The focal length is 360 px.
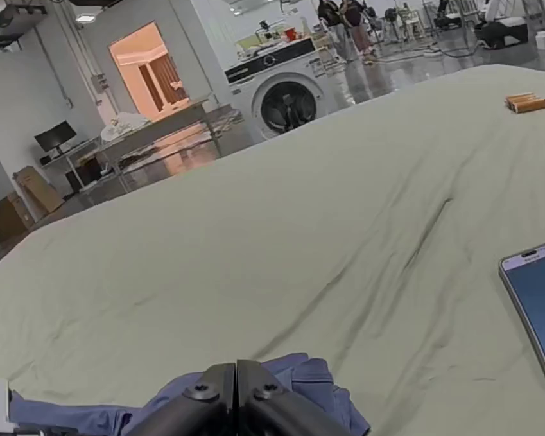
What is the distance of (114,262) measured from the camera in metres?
0.749

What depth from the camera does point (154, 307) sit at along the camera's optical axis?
21.04 inches

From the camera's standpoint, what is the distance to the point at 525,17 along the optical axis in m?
3.699

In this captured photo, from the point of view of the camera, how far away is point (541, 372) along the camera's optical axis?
224 mm

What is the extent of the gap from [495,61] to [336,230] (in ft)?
13.576

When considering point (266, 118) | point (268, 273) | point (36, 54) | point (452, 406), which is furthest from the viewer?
point (36, 54)

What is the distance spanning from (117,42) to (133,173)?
9.791 feet

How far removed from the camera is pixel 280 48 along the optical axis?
206.2cm

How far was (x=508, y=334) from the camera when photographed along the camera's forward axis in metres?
0.270

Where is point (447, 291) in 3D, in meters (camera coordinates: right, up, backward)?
(0.181, -0.076, -0.348)

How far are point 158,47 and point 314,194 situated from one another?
23.747 ft

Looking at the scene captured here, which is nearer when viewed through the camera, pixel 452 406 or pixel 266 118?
pixel 452 406

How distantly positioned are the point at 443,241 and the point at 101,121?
7160 millimetres

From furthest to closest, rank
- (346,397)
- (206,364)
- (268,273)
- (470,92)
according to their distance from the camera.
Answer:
(470,92) → (268,273) → (206,364) → (346,397)

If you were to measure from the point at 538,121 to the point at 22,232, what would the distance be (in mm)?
6274

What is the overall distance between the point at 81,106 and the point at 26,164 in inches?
67.26

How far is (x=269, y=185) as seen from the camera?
818 millimetres

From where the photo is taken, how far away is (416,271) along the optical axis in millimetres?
395

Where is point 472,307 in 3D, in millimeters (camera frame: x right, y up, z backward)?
(194, -87, -315)

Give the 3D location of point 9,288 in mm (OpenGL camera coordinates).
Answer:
(-761, -214, -866)

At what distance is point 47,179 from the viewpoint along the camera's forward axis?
18.263 feet

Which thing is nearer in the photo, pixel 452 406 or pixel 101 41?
pixel 452 406
